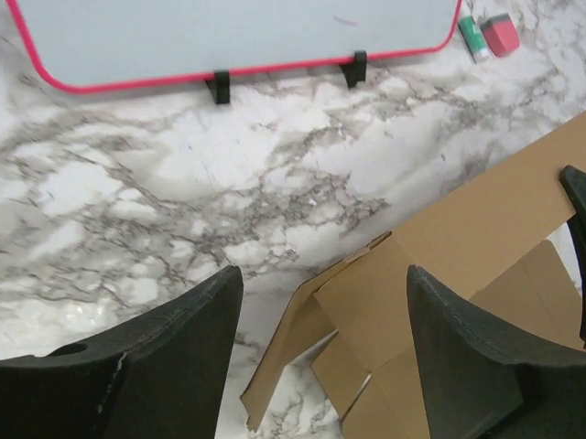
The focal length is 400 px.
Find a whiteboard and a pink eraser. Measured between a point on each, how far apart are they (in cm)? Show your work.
Whiteboard: pixel (105, 45), depth: about 29.9 cm
Pink eraser: pixel (499, 29), depth: about 54.6 cm
Difference across the image: about 42.0 cm
Depth difference = 54.6 - 29.9 = 24.7 cm
Straight-line distance = sqrt(difference across the image^2 + depth difference^2) = sqrt(42.0^2 + 24.7^2) = 48.7 cm
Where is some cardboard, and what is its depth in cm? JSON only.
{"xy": [474, 238], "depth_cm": 24.8}
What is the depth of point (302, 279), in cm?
38.1
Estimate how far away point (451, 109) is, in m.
0.51
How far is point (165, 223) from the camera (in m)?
0.34
